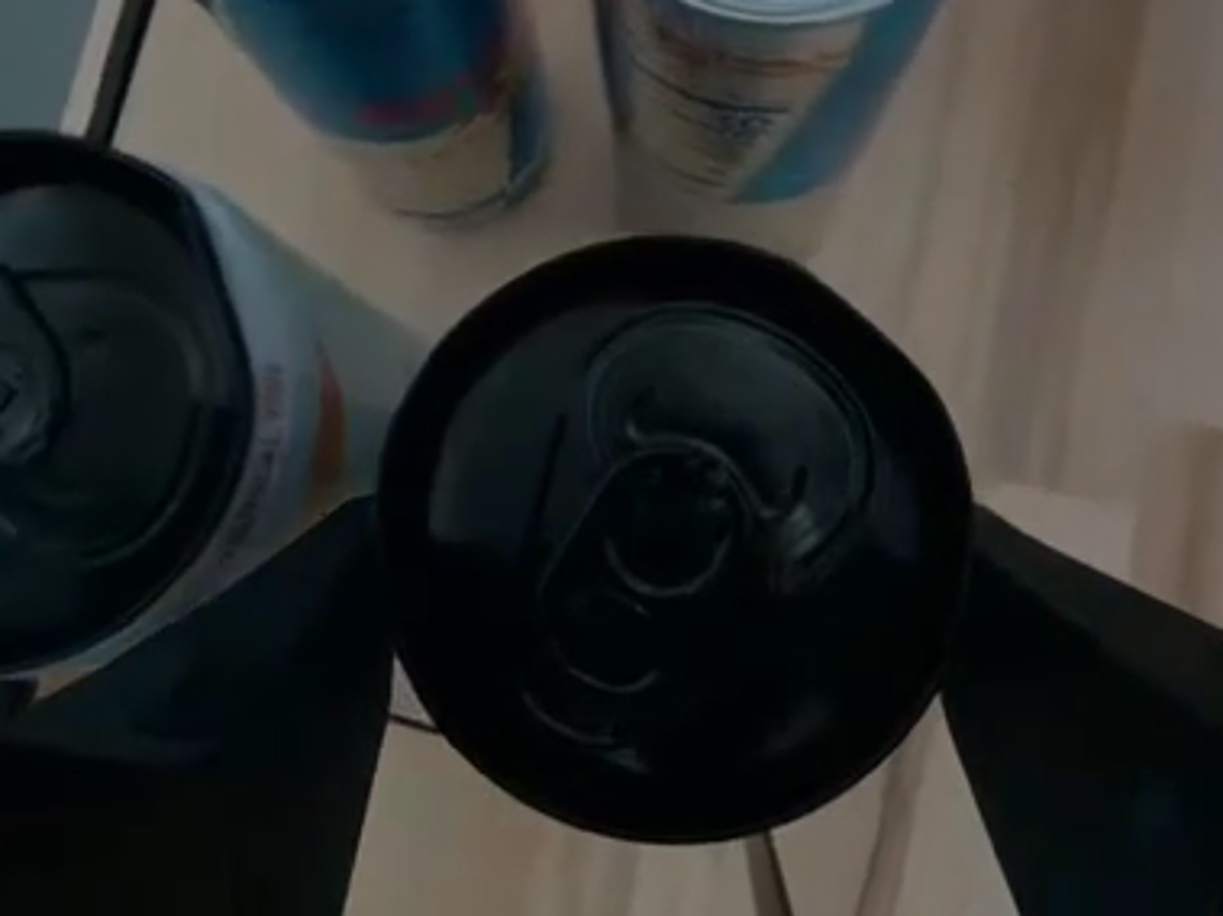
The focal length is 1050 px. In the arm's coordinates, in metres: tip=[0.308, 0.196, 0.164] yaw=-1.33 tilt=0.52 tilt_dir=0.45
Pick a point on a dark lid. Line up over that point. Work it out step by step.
Dark lid: pixel (672, 498)
Spot straight below the gripper: (688, 566)
Error right in the picture ≈ -0.001 m
Error up in the picture ≈ 0.005 m
Picture right, in the arm's axes = (cos(yaw), sin(yaw)) = (cos(-1.33), sin(-1.33)) = (0.238, -0.971)
Picture up, in the arm's axes = (-sin(yaw), cos(yaw)) = (0.971, 0.238)
Move = error right · picture right + error up · picture up = -0.001 · (0.238, -0.971) + 0.005 · (0.971, 0.238) = (0.005, 0.002) m
Goal = tip + move = (0.308, 0.196) + (0.005, 0.002) = (0.313, 0.198) m
Length of the move = √(0.005² + 0.002²) = 0.005 m
Already lined up (within 0.02 m)? 0.005 < 0.02, so yes
